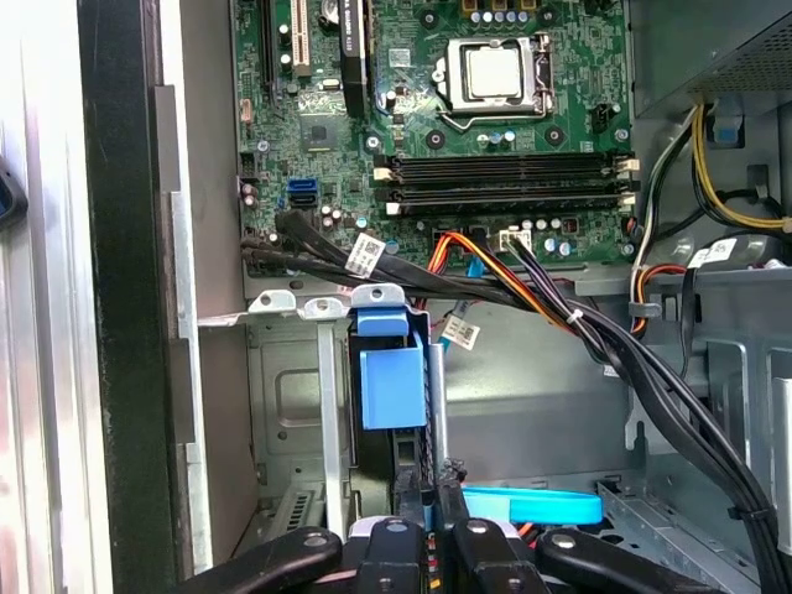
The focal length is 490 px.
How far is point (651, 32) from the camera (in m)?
0.300
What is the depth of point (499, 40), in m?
0.303
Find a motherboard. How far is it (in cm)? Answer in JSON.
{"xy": [402, 120], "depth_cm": 30.1}
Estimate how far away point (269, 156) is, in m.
0.297
